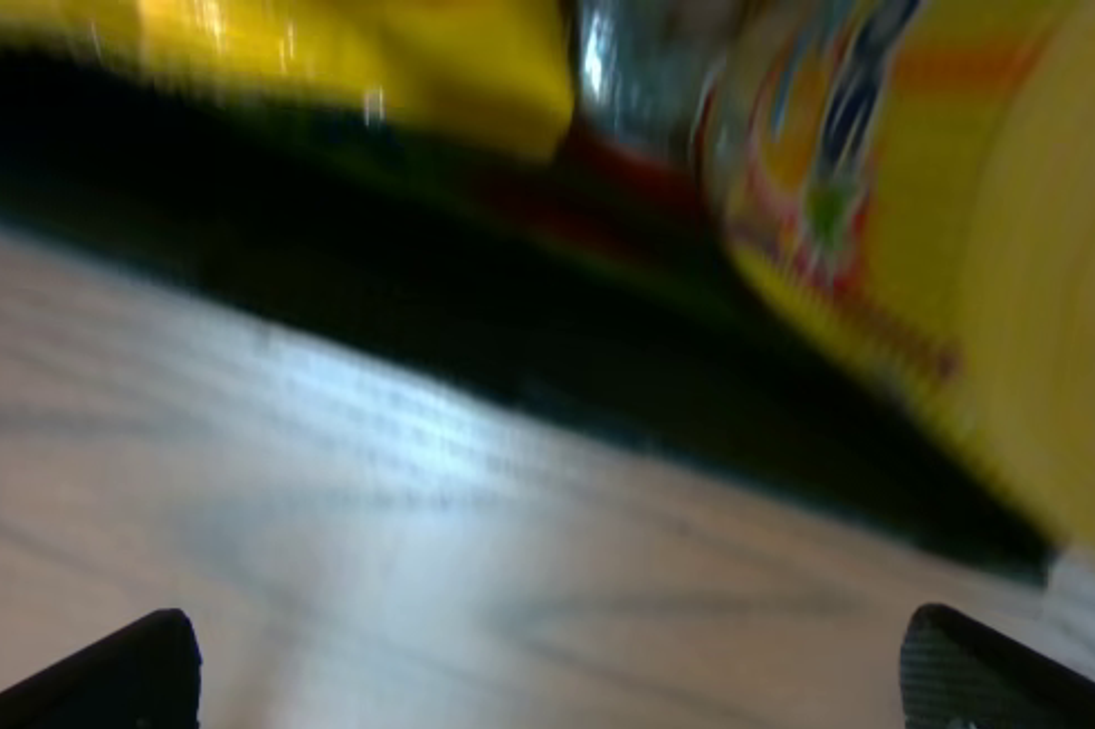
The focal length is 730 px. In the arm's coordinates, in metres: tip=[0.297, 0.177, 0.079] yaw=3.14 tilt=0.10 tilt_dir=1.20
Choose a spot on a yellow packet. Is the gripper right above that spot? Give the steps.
Yellow packet: at (450, 65)
Going straight down, the gripper lands at: (557, 350)
Gap right in the image ≈ -0.015 m
Gap up in the image ≈ 0.068 m
Image right, in the arm's axes = (cos(yaw), sin(yaw)) = (cos(3.14), sin(3.14)) = (-1.000, 0.002)
Image up, in the arm's axes = (-sin(yaw), cos(yaw)) = (-0.002, -1.000)
Move = gap right · image right + gap up · image up = -0.015 · (-1.000, 0.002) + 0.068 · (-0.002, -1.000) = (0.015, -0.068) m
Target = tip + move = (0.297, 0.177) + (0.015, -0.068) = (0.312, 0.109) m
Length of the move = √(0.015² + (-0.068)²) = 0.070 m
Lined up (within 0.02 m)? 0.070 ≥ 0.02, so no
